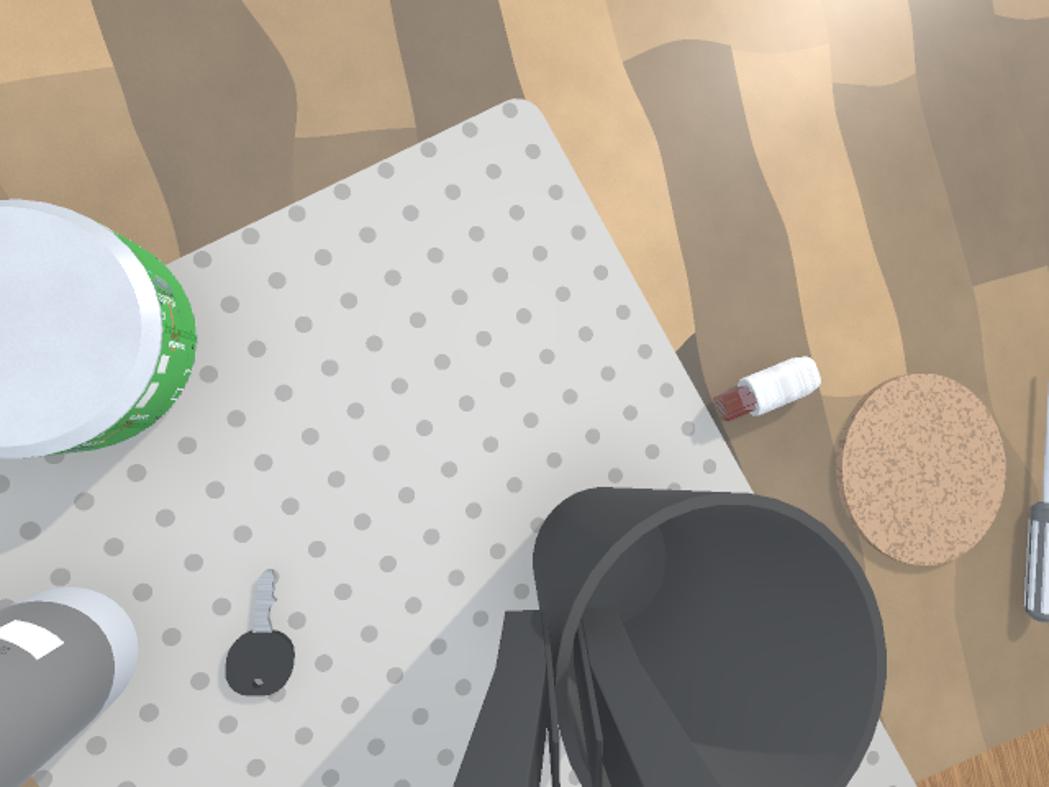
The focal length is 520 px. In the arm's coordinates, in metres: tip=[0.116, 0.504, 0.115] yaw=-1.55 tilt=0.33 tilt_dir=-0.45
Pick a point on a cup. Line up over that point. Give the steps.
Cup: pixel (722, 627)
Going straight down, the gripper lands at: (544, 606)
Gap right in the picture ≈ 0.071 m
Gap up in the picture ≈ -0.020 m
Picture right, in the arm's axes = (cos(yaw), sin(yaw)) = (cos(-1.55), sin(-1.55)) = (0.021, -1.000)
Picture up, in the arm's axes = (-sin(yaw), cos(yaw)) = (1.000, 0.021)
Move = gap right × picture right + gap up × picture up = 0.071 × (0.021, -1.000) + (-0.020) × (1.000, 0.021) = (-0.019, -0.071) m
Target = tip + move = (0.116, 0.504) + (-0.019, -0.071) = (0.097, 0.433) m
Distance to move = √((-0.019)² + (-0.071)²) = 0.073 m
Lined up to begin with (within 0.02 m)? 0.073 ≥ 0.02, so no
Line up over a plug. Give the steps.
Plug: pixel (769, 389)
Going straight down, the gripper lands at: (544, 606)
Gap right in the picture ≈ 0.117 m
Gap up in the picture ≈ 0.068 m
Picture right, in the arm's axes = (cos(yaw), sin(yaw)) = (cos(-1.55), sin(-1.55)) = (0.021, -1.000)
Picture up, in the arm's axes = (-sin(yaw), cos(yaw)) = (1.000, 0.021)
Move = gap right × picture right + gap up × picture up = 0.117 × (0.021, -1.000) + 0.068 × (1.000, 0.021) = (0.070, -0.116) m
Target = tip + move = (0.116, 0.504) + (0.070, -0.116) = (0.186, 0.388) m
Distance to move = √(0.070² + (-0.116)²) = 0.135 m
Lined up to begin with (within 0.02 m)? 0.135 ≥ 0.02, so no
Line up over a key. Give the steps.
Key: pixel (261, 650)
Going straight down, the gripper lands at: (544, 606)
Gap right in the picture ≈ -0.102 m
Gap up in the picture ≈ -0.030 m
Picture right, in the arm's axes = (cos(yaw), sin(yaw)) = (cos(-1.55), sin(-1.55)) = (0.021, -1.000)
Picture up, in the arm's axes = (-sin(yaw), cos(yaw)) = (1.000, 0.021)
Move = gap right × picture right + gap up × picture up = -0.102 × (0.021, -1.000) + (-0.030) × (1.000, 0.021) = (-0.032, 0.101) m
Target = tip + move = (0.116, 0.504) + (-0.032, 0.101) = (0.084, 0.605) m
Distance to move = √((-0.032)² + 0.101²) = 0.106 m
Lined up to begin with (within 0.02 m)? 0.106 ≥ 0.02, so no
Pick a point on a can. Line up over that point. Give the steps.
Can: pixel (84, 333)
Going straight down, the gripper lands at: (544, 606)
Gap right in the picture ≈ -0.144 m
Gap up in the picture ≈ 0.091 m
Picture right, in the arm's axes = (cos(yaw), sin(yaw)) = (cos(-1.55), sin(-1.55)) = (0.021, -1.000)
Picture up, in the arm's axes = (-sin(yaw), cos(yaw)) = (1.000, 0.021)
Move = gap right × picture right + gap up × picture up = -0.144 × (0.021, -1.000) + 0.091 × (1.000, 0.021) = (0.088, 0.146) m
Target = tip + move = (0.116, 0.504) + (0.088, 0.146) = (0.204, 0.650) m
Distance to move = √(0.088² + 0.146²) = 0.170 m
Lined up to begin with (within 0.02 m)? 0.170 ≥ 0.02, so no
